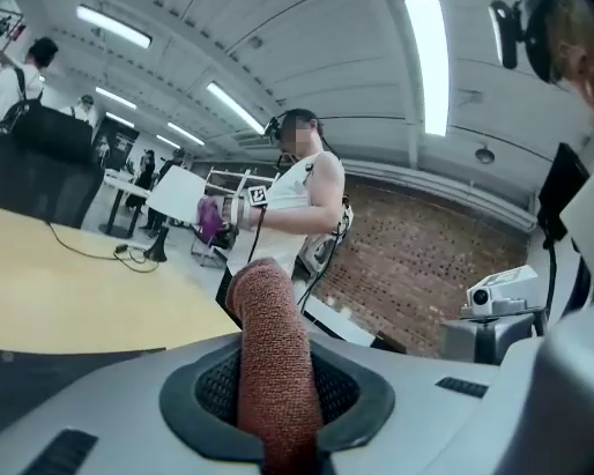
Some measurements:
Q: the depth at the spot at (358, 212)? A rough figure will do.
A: 113 inches
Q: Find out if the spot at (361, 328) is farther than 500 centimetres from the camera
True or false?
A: False
